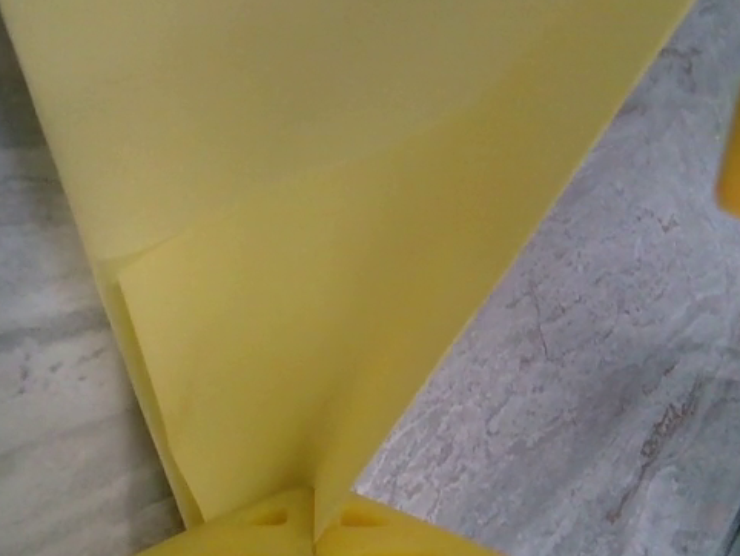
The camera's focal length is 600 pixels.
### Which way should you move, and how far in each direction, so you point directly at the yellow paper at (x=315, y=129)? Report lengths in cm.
right by 0.1, up by 5.5

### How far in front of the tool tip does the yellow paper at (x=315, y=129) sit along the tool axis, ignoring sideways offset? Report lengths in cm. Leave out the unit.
2.4

